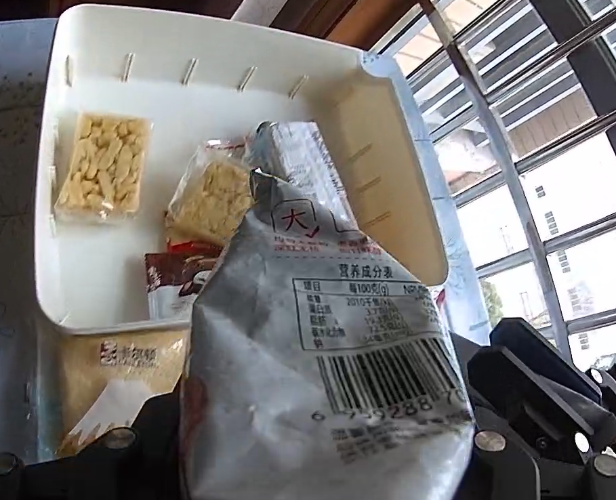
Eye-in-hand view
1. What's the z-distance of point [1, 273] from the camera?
about 10.0 inches
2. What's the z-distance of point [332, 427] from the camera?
about 2.9 inches
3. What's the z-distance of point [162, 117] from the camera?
about 13.9 inches
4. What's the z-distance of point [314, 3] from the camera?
about 26.7 inches
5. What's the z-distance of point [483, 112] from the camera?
about 21.7 inches
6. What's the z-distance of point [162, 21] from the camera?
about 11.5 inches
